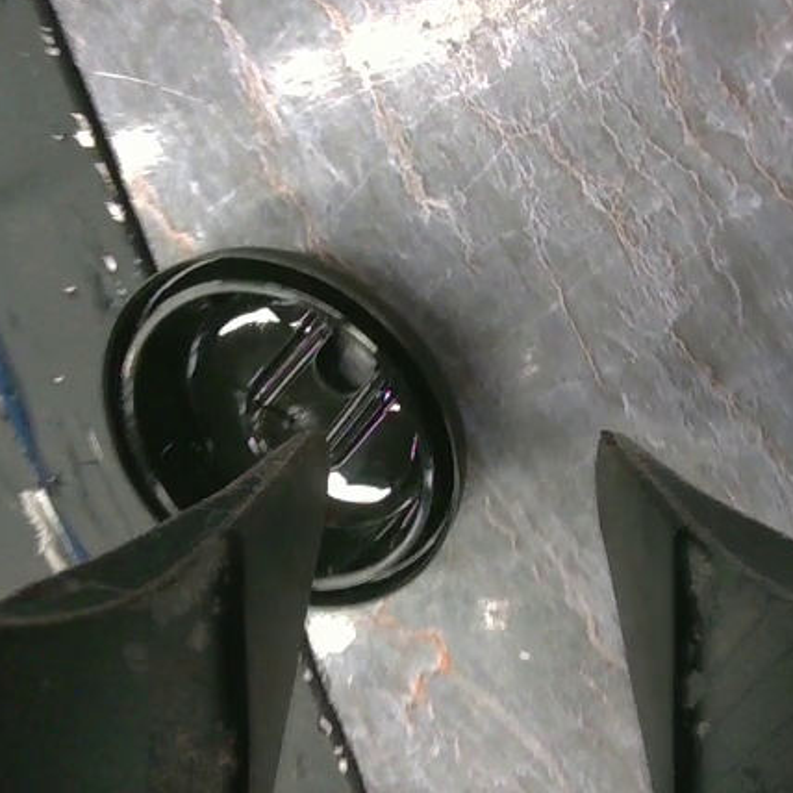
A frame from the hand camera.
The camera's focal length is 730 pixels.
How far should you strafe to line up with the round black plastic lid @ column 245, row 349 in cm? 5.2 cm left
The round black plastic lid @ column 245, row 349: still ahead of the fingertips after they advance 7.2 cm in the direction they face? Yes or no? no
